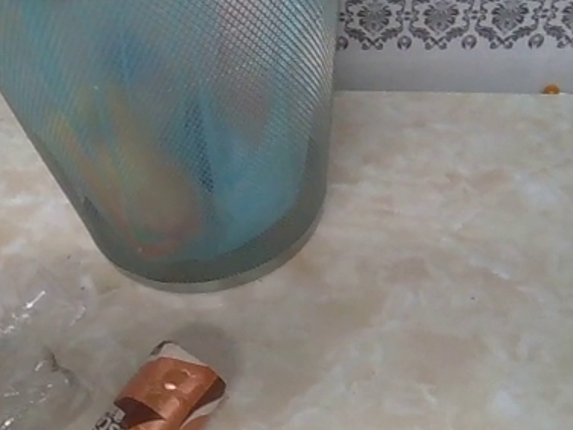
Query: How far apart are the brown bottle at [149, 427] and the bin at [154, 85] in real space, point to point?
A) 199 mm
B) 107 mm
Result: A
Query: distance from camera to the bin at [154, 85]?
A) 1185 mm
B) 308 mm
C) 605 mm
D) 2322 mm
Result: B
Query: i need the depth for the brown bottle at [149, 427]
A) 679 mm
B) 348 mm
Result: B
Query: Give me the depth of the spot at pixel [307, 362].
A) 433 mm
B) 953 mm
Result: A
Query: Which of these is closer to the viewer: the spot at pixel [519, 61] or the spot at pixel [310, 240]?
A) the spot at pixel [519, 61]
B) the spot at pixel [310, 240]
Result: B
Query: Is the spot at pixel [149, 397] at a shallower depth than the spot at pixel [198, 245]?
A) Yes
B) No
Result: A
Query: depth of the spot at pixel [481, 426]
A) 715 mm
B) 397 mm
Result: B
